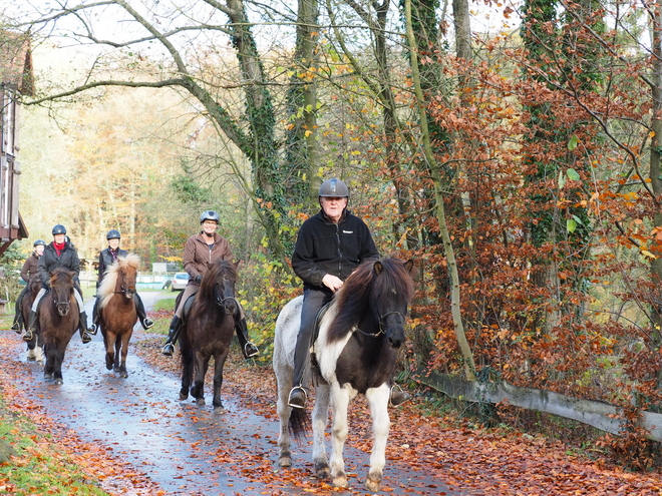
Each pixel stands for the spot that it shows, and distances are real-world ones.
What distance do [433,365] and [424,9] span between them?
19.8 feet

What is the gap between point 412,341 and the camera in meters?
13.9

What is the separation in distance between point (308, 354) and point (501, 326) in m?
5.08

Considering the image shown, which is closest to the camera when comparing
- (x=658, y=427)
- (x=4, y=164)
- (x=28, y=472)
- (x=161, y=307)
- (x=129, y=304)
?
(x=28, y=472)

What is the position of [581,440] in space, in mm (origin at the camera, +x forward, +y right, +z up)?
(9734, 3091, -2379)

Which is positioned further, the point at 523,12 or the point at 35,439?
the point at 523,12

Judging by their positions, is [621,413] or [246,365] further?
[246,365]

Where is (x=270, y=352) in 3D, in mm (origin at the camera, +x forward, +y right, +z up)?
(16734, -1289, -2215)

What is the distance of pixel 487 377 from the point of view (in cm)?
1116

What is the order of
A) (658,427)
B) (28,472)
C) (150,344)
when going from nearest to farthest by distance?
(28,472) < (658,427) < (150,344)

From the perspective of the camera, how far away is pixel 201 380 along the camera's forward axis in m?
12.3

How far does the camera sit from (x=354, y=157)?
14.0 metres

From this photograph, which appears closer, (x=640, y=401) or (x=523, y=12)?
(x=640, y=401)

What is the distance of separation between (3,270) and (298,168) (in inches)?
984

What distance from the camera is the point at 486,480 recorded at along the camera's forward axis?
789cm

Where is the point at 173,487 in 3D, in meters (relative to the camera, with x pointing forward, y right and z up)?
(7.27, -1.46, -2.21)

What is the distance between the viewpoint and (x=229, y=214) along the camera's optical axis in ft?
88.6

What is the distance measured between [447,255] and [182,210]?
2514 cm

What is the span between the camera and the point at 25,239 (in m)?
48.4

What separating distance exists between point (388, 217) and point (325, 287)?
5.36 meters

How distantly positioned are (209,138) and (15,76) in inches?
384

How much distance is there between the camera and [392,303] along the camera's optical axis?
6.77 m

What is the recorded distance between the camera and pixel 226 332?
40.1 ft
